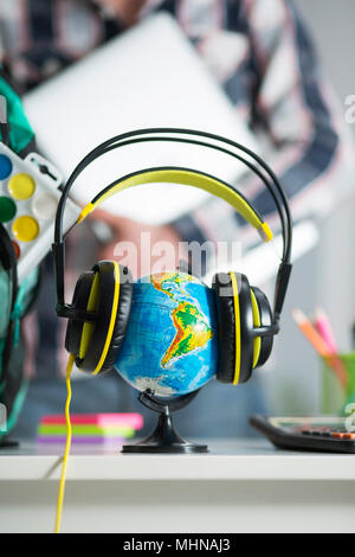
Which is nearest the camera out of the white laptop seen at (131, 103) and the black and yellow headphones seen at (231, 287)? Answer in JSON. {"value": "black and yellow headphones"}
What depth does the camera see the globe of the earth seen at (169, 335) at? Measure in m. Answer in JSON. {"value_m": 0.663}
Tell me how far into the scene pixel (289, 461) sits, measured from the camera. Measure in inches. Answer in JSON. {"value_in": 25.0}
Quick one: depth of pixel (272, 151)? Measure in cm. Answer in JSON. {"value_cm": 112.2}
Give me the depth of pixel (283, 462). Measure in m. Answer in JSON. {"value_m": 0.635}
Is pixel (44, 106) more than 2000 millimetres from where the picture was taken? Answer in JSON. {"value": false}
